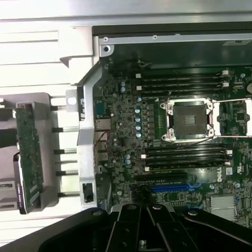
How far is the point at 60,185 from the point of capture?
38.0cm

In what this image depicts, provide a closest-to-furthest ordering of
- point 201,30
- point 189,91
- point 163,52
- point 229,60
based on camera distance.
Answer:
1. point 201,30
2. point 163,52
3. point 229,60
4. point 189,91

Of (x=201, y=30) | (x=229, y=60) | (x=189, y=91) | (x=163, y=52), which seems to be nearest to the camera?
(x=201, y=30)

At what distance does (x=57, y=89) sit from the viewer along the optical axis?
37.8cm

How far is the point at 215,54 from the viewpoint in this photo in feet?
0.936

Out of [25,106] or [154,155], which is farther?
[154,155]

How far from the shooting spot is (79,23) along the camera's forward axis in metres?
0.375

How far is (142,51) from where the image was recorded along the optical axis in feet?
0.802

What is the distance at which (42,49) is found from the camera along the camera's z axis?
1.232 ft

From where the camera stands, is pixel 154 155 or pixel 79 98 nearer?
pixel 79 98

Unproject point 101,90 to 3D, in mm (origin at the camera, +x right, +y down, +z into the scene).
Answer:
(-40, -59, 346)

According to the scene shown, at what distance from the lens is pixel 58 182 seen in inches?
14.95

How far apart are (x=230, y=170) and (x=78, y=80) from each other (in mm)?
304

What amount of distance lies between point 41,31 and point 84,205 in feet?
1.048

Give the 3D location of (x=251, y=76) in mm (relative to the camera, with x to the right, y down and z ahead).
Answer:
(223, -88, 358)

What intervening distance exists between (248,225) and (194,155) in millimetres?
165

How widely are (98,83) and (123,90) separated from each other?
0.398ft

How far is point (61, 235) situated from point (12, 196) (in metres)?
0.348

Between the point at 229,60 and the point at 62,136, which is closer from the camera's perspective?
the point at 229,60

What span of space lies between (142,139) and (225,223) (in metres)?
0.270

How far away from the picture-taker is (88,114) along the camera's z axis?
0.224 metres

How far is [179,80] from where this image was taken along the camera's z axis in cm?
35.6

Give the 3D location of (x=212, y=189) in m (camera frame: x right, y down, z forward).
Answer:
(0.154, 0.114, 0.362)
